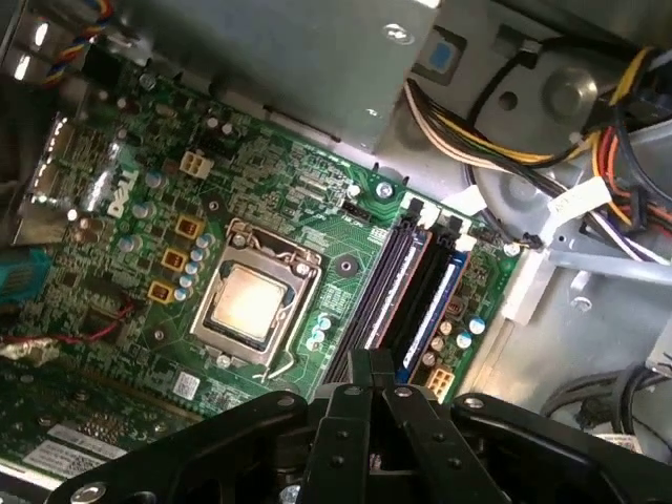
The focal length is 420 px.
> What distance is pixel <473, 290> from the camera at? No need to be exact. Don't use digits.
Twenty-two centimetres.
> Pixel <338, 172> is less than 10 centimetres from camera, true?
No.
> Which of pixel <597, 321> and pixel <593, 132> is the camera farther from?
Pixel <597, 321>.
> Which is nearer in depth, pixel <144, 287> or pixel <416, 423>?
Pixel <416, 423>.
> What's the spatial distance between pixel <593, 132> and the processor socket at <253, 299>? No need to be exact. Don't use digits.
Eighteen centimetres.
> camera to the processor socket at <253, 299> distance pls
No need to be exact. Don't use digits.
Twenty-one centimetres.
